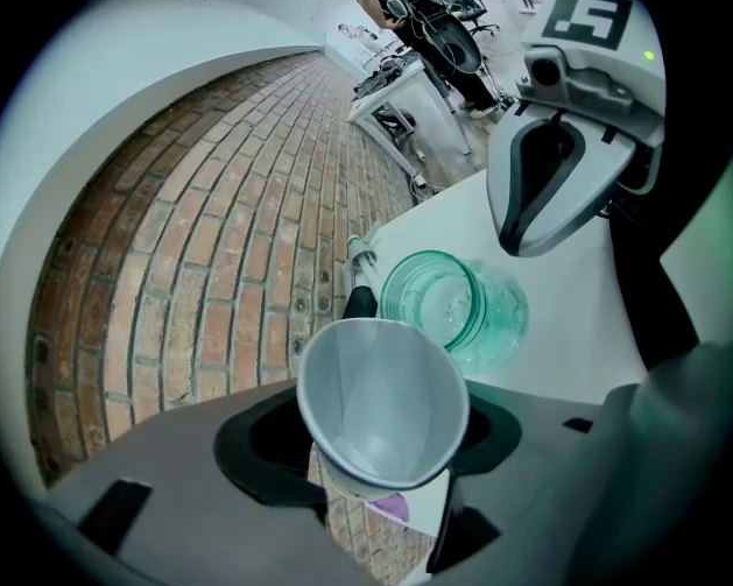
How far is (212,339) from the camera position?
0.24 m

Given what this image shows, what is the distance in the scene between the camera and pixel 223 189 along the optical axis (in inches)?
12.13

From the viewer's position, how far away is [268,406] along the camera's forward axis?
63mm

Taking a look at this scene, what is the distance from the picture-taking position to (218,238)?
0.29m

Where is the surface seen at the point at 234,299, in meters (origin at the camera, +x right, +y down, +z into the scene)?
(-0.252, 0.014, 0.292)

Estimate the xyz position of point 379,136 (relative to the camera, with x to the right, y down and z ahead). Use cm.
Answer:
(9.2, -114.3, 103.1)

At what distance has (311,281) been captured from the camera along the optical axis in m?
0.43

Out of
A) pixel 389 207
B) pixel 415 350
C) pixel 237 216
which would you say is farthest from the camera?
pixel 389 207

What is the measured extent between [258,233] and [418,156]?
5.525 feet

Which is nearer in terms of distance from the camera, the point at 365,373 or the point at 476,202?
the point at 365,373

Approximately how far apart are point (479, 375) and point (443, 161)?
1614 millimetres

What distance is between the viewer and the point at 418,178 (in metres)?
1.27

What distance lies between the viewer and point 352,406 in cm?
9.8

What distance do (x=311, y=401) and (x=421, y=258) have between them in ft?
0.32

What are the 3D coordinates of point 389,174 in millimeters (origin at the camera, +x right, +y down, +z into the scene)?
(162, -834, 1086)

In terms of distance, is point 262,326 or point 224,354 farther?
point 262,326

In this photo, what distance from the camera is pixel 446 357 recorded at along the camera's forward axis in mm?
89

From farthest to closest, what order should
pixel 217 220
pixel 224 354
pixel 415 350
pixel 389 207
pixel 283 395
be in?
pixel 389 207 → pixel 217 220 → pixel 224 354 → pixel 415 350 → pixel 283 395

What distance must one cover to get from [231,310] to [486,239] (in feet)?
1.60

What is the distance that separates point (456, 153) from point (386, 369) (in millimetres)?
1704

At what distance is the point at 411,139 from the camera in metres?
1.48

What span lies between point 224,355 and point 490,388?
0.37 m

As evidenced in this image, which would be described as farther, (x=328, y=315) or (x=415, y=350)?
(x=328, y=315)
